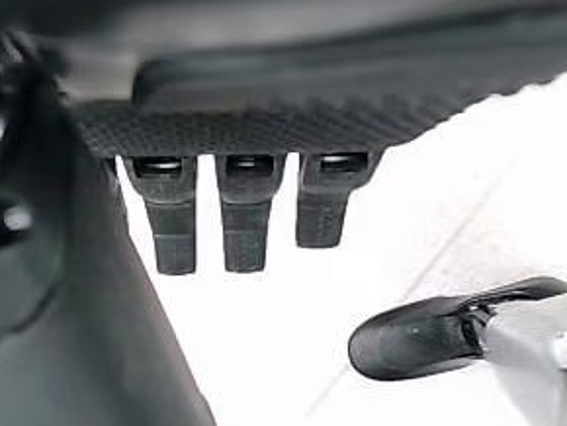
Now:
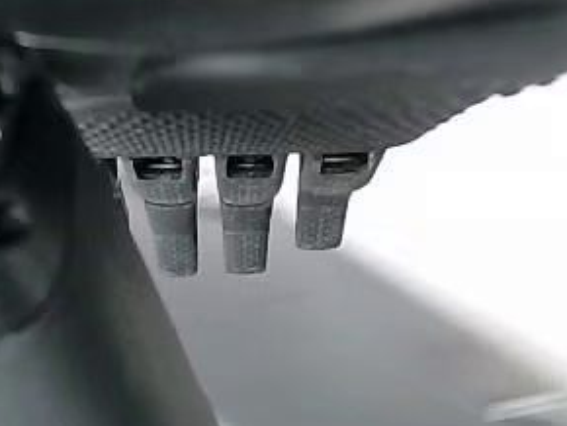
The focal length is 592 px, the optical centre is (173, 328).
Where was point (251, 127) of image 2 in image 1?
on the gripper
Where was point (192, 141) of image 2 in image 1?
on the gripper
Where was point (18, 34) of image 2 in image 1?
on the gripper
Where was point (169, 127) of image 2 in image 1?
on the gripper
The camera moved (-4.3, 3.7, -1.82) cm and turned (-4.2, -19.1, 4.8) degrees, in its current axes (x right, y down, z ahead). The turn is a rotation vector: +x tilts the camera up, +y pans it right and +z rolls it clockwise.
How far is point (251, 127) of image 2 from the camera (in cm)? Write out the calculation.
In image 1: it moves with the camera, so can't triangulate
Estimated depth ≈ 8.1 cm
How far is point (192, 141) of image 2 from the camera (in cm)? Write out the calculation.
In image 1: it moves with the camera, so can't triangulate
Estimated depth ≈ 8.8 cm
